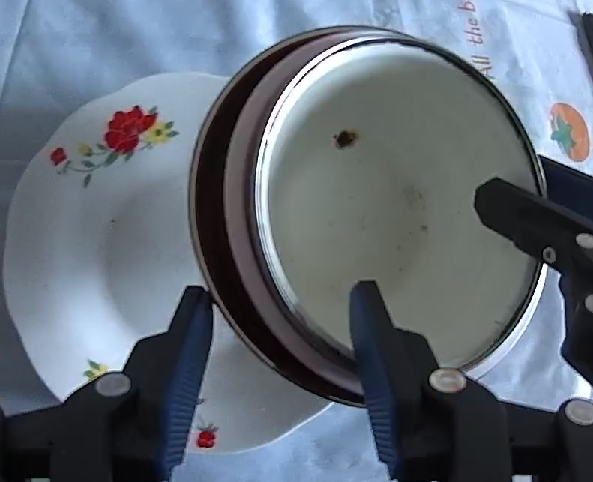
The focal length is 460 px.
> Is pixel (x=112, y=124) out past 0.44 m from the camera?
No
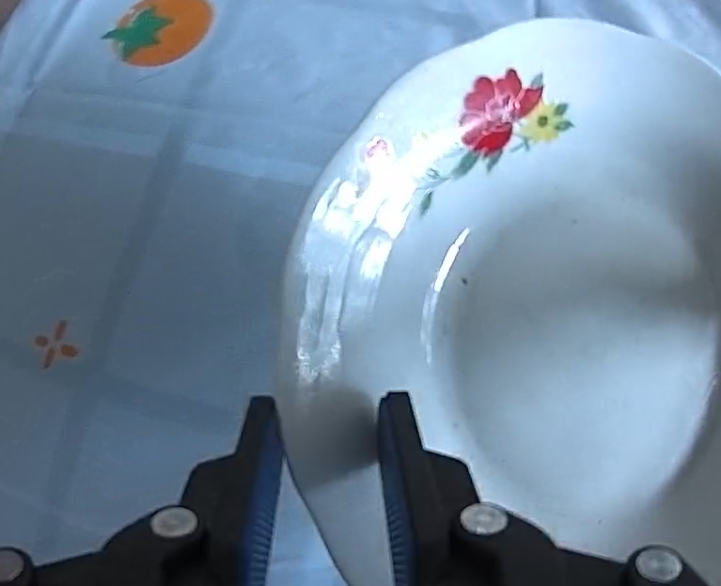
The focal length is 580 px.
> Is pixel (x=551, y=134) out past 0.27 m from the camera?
No
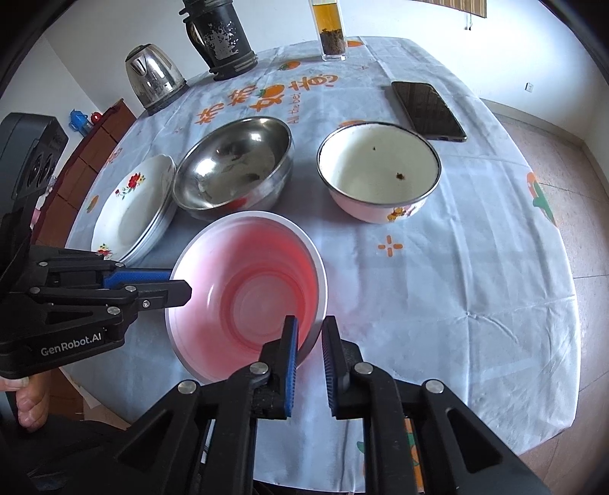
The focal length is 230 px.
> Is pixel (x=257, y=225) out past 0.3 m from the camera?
No
